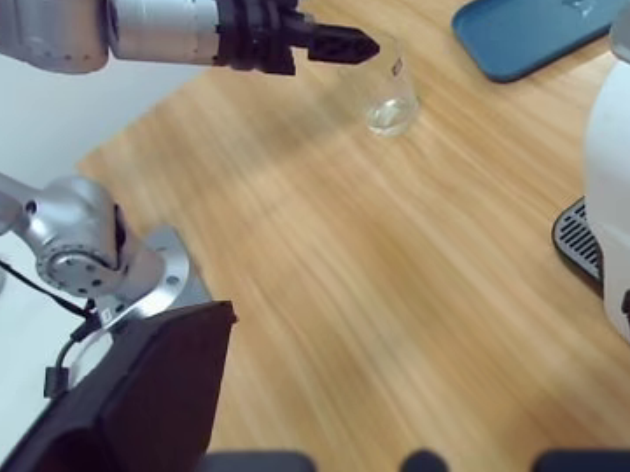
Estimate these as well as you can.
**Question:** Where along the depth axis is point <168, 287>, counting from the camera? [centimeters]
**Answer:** 61.7 cm

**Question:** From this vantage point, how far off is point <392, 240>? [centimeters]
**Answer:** 53.9 cm

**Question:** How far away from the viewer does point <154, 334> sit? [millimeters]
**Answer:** 102 mm

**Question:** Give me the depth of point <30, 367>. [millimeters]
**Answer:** 689 mm

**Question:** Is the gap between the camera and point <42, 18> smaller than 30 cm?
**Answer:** No

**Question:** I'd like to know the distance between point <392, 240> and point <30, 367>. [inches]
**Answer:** 18.6 in

